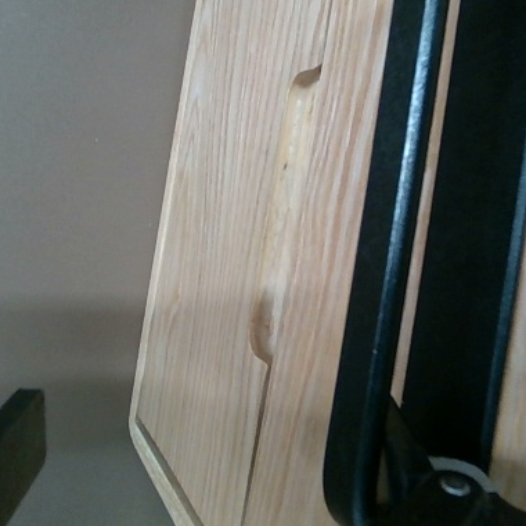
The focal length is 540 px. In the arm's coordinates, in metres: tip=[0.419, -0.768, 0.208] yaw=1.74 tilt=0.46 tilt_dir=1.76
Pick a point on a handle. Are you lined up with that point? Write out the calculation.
Handle: at (400, 223)
Spot straight below the gripper: (78, 241)
Gap right in the image: about 0.028 m
Gap up in the image: about 0.053 m
Image right, in the arm's axes = (cos(yaw), sin(yaw)) = (cos(1.74), sin(1.74)) = (-0.168, 0.986)
Image up, in the arm's axes = (-sin(yaw), cos(yaw)) = (-0.986, -0.168)
Move = gap right * image right + gap up * image up = 0.028 * (-0.168, 0.986) + 0.053 * (-0.986, -0.168) = (-0.057, 0.019) m
Goal = tip + move = (0.419, -0.768) + (-0.057, 0.019) = (0.362, -0.749) m
Distance to move = sqrt((-0.057)^2 + 0.019^2) = 0.060 m
Lined up (within 0.02 m)? 0.060 >= 0.02, so no
